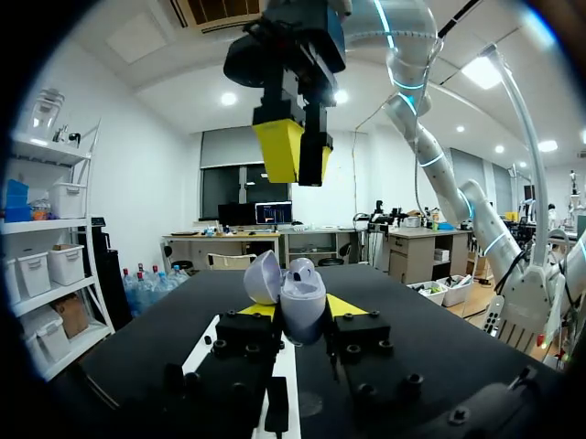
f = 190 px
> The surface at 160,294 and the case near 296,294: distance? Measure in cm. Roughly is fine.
175
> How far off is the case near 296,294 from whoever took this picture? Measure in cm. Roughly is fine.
10
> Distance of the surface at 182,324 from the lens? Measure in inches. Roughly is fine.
11
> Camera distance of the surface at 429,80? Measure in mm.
1355
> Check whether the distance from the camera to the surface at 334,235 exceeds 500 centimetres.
no
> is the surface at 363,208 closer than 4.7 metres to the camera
yes
